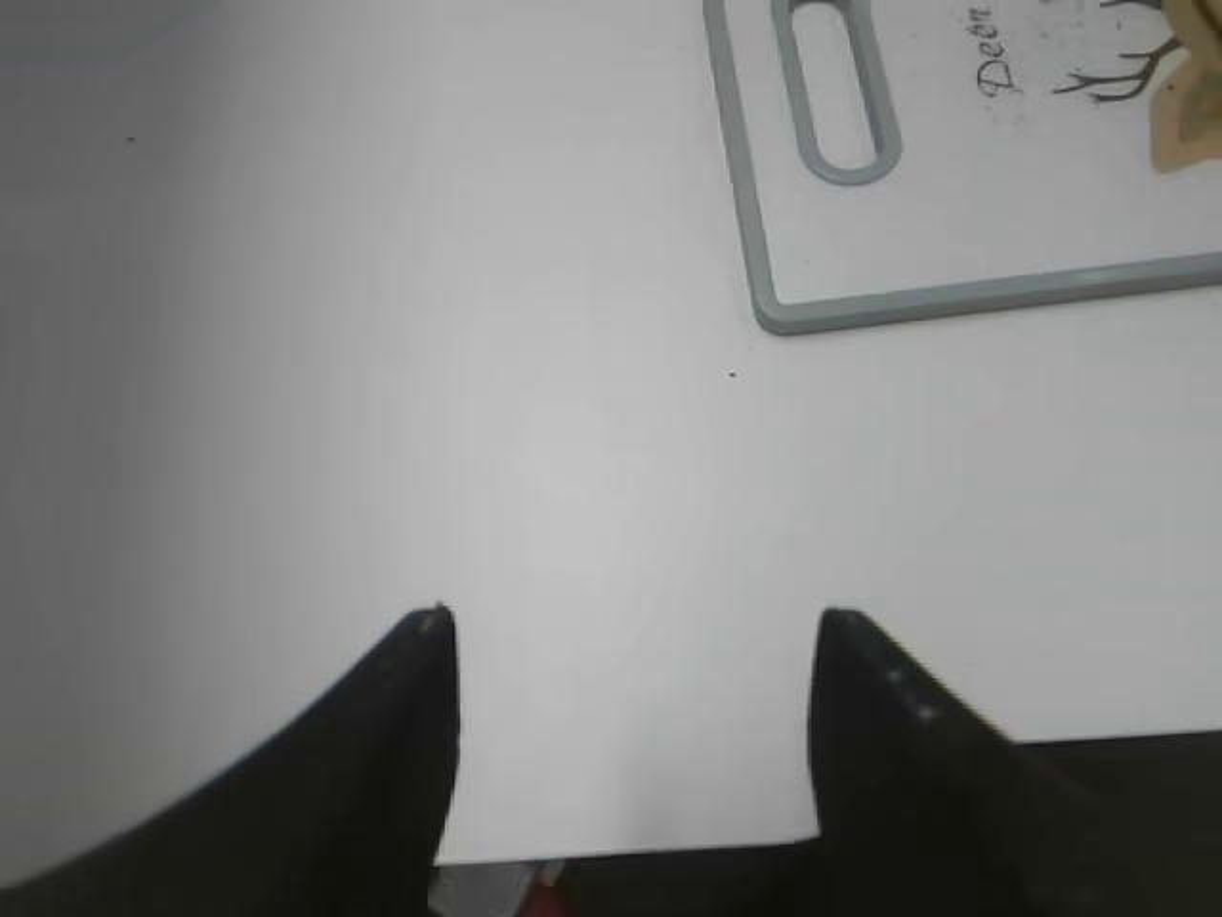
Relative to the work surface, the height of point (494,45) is 0 mm.
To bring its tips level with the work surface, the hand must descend 195 mm.
